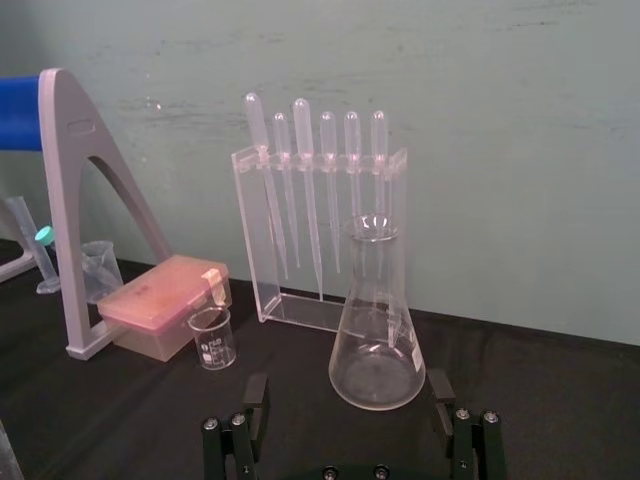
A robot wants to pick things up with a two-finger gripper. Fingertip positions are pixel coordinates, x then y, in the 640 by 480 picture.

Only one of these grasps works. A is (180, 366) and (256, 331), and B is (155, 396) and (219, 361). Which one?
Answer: A

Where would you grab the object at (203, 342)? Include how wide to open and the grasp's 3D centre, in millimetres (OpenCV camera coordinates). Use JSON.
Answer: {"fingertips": [[184, 351], [245, 332]], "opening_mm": 61, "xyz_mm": [-108, 95, 390]}

